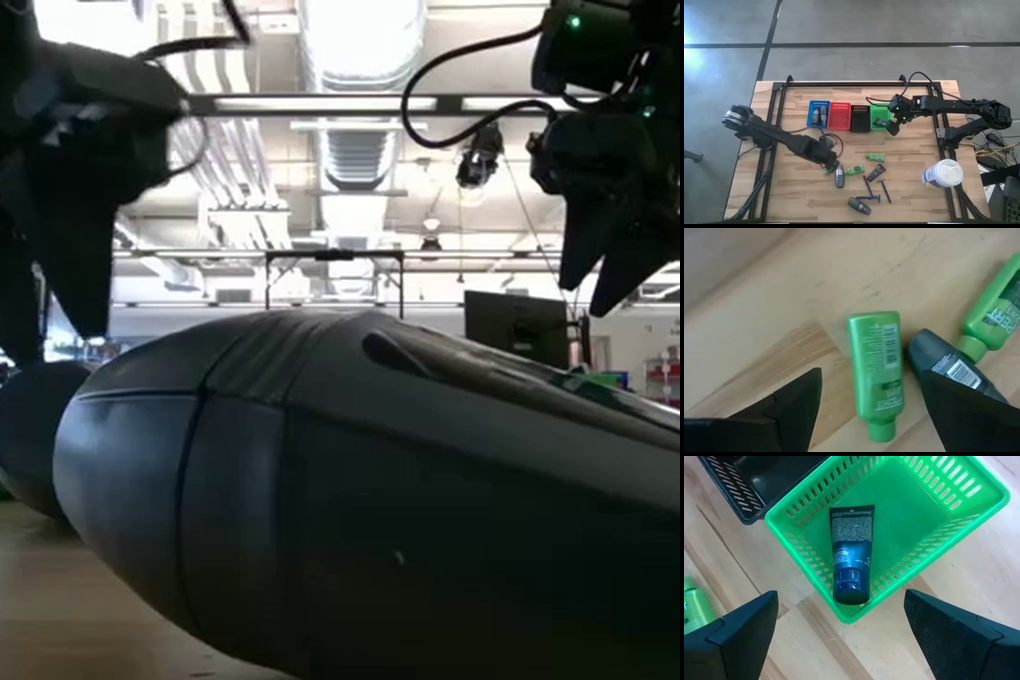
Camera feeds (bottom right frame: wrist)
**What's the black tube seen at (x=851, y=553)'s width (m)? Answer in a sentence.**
For the black tube seen at (x=851, y=553), the width is 0.032 meters.

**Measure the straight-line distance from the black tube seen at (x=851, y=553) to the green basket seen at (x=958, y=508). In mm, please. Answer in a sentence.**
The direct distance between the black tube seen at (x=851, y=553) and the green basket seen at (x=958, y=508) works out to 107 millimeters.

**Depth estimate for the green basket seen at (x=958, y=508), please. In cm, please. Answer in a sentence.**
Looking through the camera, the green basket seen at (x=958, y=508) is about 18.7 centimeters away.

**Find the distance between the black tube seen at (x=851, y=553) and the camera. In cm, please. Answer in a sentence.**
Looking through the camera, the black tube seen at (x=851, y=553) is about 17.2 centimeters away.

